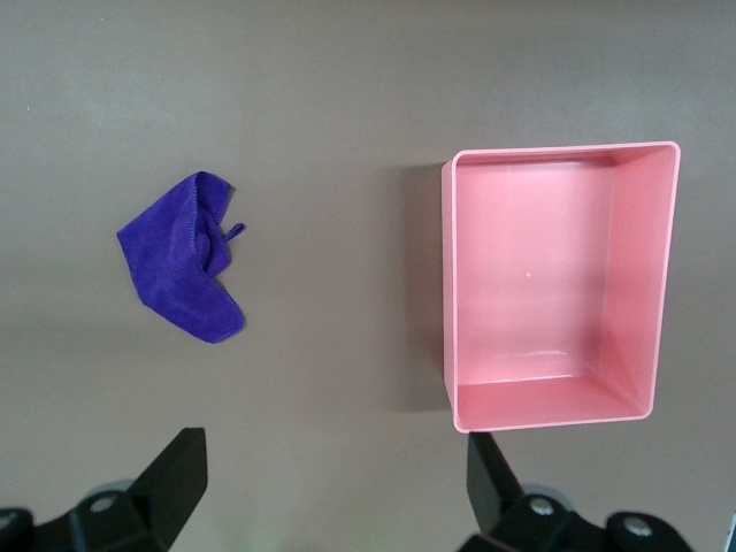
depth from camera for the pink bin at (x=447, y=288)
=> 54 cm
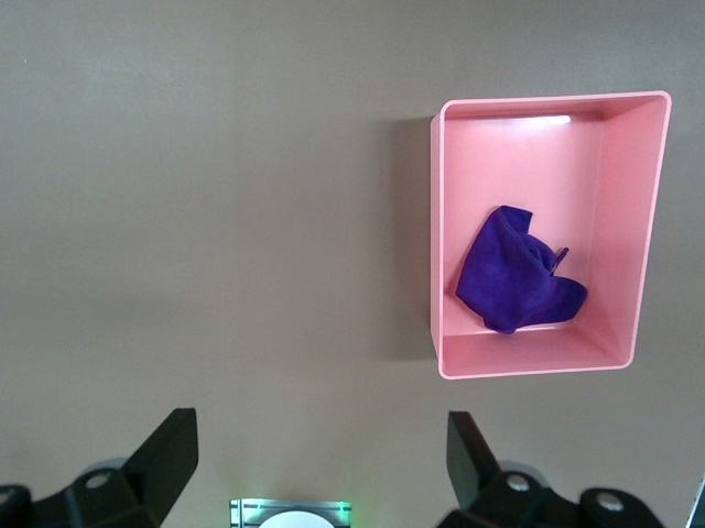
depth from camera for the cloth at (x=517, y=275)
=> 55 cm
